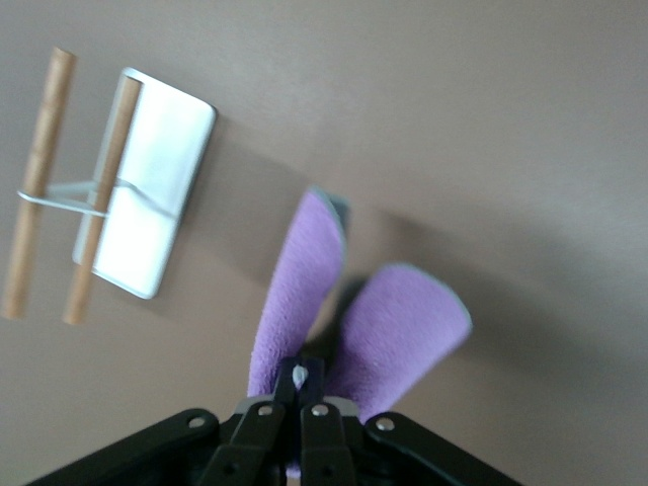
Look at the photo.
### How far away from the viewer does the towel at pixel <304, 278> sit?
18 cm.

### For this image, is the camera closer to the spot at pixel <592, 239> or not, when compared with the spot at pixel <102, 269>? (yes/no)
Yes.

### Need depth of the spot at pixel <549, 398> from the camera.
41 cm.

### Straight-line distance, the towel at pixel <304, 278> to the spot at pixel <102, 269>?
39 cm.

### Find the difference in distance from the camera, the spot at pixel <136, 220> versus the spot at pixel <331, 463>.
36 cm.

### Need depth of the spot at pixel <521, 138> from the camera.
36 cm.

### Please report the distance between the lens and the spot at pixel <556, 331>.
40 cm.

